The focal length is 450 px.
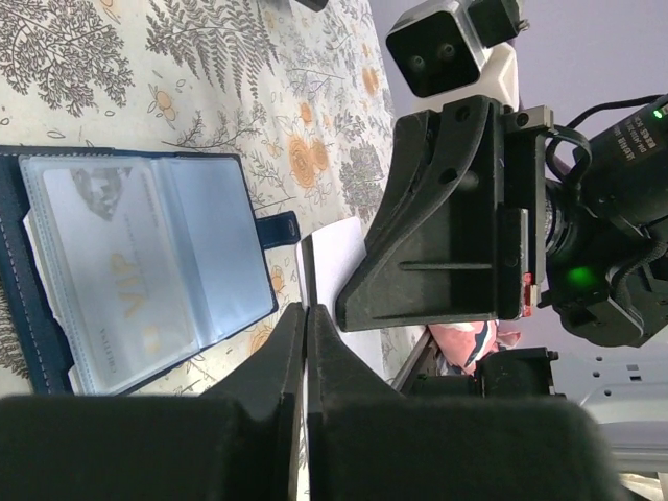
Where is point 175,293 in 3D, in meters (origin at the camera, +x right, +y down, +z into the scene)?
(-0.075, 0.020, 0.208)

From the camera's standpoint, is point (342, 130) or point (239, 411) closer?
point (239, 411)

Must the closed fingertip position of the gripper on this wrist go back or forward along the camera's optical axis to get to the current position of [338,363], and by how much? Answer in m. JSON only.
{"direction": "back", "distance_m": 0.057}

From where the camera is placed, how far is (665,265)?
0.297 meters

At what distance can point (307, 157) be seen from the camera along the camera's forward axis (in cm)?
39.0

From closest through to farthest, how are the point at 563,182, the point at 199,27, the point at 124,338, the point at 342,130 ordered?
the point at 124,338
the point at 563,182
the point at 199,27
the point at 342,130

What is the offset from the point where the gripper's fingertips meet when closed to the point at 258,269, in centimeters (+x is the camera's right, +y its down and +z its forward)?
(-3.7, -0.9, 11.9)

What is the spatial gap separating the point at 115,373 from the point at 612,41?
73.8 cm

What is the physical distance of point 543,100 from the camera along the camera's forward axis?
2.218 feet

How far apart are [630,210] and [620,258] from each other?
0.043m

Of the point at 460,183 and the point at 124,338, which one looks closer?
the point at 124,338

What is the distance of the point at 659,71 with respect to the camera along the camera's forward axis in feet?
2.031

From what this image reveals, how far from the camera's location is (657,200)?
23.3 cm

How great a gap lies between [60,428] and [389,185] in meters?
0.198

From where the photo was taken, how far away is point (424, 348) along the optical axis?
594 millimetres

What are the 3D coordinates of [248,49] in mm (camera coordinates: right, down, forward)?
(-64, -149, 331)

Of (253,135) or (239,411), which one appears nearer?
(239,411)

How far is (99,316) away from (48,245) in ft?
0.107

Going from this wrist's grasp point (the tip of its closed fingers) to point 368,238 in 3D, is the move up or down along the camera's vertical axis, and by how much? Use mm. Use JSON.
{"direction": "up", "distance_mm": 25}

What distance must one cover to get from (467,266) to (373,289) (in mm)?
51

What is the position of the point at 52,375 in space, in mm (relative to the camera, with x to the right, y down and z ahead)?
(-100, 44, 154)

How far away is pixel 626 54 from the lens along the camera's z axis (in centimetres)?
62.8

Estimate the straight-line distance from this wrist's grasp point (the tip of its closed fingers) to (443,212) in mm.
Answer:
86

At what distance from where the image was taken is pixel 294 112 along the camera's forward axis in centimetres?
38.4

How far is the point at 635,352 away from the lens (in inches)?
16.40

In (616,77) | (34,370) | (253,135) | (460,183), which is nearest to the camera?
(34,370)

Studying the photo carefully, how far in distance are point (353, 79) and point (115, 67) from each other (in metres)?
0.382
